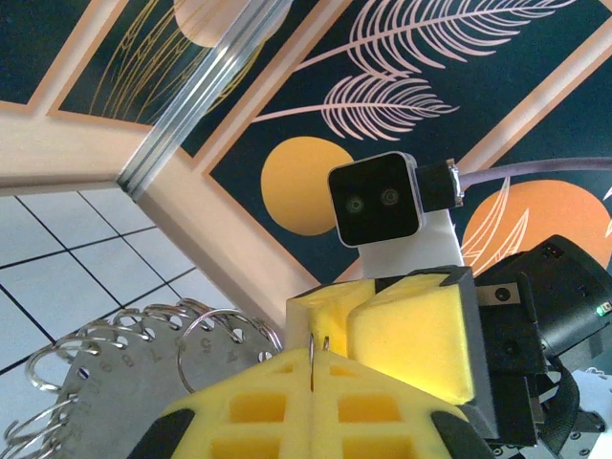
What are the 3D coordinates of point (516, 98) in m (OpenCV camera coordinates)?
(0.334, -0.209, 0.589)

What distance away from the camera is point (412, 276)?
14.8 centimetres

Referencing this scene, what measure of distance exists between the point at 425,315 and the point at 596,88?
2.162 ft

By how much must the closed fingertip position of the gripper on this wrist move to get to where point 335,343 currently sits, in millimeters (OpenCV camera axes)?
(8, 0, 20)

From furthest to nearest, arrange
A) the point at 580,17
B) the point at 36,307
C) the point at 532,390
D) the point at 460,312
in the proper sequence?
the point at 580,17
the point at 36,307
the point at 532,390
the point at 460,312

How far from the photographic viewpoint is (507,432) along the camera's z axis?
5.56 inches

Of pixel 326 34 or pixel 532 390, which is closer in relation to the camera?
pixel 532 390

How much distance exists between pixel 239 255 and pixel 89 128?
0.329 meters

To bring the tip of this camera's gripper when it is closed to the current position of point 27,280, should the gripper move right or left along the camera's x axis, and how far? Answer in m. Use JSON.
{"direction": "left", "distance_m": 0.296}

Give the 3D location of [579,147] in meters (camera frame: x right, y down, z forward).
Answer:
(0.430, -0.131, 0.583)

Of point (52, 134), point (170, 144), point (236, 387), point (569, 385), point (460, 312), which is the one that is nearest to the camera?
point (236, 387)

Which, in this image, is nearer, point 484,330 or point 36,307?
point 484,330

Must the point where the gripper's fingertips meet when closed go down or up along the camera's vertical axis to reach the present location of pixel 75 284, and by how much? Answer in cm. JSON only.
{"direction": "down", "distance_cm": 2.8}

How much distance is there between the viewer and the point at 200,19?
1.813 ft

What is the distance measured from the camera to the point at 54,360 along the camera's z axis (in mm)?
358

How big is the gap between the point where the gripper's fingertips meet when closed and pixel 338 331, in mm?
27

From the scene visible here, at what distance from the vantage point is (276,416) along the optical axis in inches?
2.78

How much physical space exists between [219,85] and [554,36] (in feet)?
1.768

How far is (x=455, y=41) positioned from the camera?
59.3 cm

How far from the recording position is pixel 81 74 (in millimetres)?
459

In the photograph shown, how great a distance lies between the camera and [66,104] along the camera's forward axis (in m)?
0.477

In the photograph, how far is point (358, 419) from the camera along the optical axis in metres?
0.072

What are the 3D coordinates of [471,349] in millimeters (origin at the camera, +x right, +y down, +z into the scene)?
(49, 34, 110)

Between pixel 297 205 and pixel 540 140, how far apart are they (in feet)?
1.344

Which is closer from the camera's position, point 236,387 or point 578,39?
point 236,387

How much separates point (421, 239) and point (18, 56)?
17.22 inches

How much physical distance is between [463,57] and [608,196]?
0.315 m
